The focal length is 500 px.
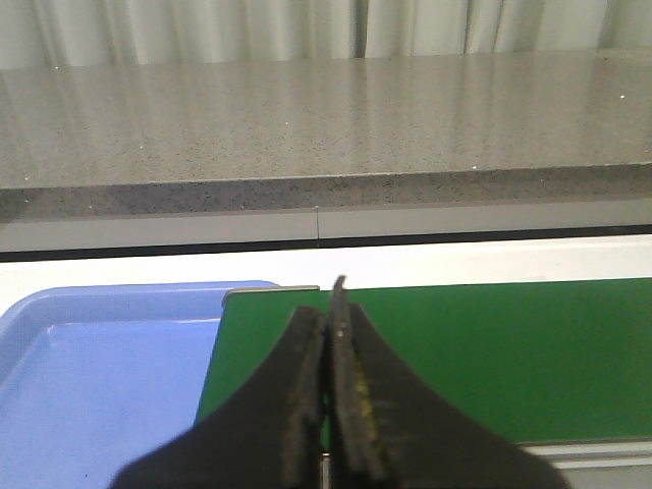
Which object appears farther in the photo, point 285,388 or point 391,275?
point 391,275

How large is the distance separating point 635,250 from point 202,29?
2.896 ft

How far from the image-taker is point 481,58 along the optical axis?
3.407ft

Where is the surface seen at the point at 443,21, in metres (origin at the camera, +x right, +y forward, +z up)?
(0.243, 1.045, 0.416)

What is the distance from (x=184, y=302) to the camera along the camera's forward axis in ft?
1.593

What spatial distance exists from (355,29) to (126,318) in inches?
31.42

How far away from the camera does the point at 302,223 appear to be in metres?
0.585

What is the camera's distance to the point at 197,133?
0.694 m

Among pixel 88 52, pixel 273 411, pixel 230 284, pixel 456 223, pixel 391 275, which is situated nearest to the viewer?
pixel 273 411

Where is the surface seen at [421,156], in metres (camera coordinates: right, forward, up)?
(0.111, 0.590, 0.077)

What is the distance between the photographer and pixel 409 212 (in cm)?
57.5

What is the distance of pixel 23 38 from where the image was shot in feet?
3.459

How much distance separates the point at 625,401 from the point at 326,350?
284mm

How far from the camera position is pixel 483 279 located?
53.2 centimetres

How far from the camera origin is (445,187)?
0.558 meters

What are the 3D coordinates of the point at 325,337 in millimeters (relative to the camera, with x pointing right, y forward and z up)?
(0, 105, -24)

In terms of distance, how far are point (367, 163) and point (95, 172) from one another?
31.6 centimetres

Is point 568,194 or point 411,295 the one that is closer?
point 411,295

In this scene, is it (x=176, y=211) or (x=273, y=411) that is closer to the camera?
(x=273, y=411)

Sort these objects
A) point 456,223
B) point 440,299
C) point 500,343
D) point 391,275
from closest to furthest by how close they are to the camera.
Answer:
point 500,343
point 440,299
point 391,275
point 456,223

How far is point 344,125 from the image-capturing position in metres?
0.708

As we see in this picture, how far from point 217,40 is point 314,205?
63.6 centimetres

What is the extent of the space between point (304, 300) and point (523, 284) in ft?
0.588
